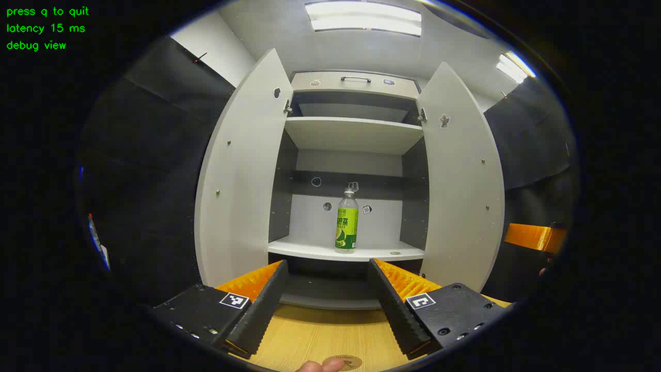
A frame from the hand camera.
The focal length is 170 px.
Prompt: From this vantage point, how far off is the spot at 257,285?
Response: 0.094 meters.

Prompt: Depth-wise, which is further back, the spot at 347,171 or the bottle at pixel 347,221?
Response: The spot at 347,171.

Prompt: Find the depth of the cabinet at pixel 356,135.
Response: 0.555 meters.

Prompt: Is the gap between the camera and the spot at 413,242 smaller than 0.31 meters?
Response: Nope.

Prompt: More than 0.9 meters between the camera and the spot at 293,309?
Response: Nope.

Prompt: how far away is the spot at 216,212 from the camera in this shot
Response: 0.204 meters.

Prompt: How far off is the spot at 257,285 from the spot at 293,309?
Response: 0.582 meters.

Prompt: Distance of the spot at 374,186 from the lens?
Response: 0.682 meters.

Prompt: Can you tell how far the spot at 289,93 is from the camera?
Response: 0.458 meters.

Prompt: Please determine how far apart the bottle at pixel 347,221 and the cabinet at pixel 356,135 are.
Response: 0.333 meters.

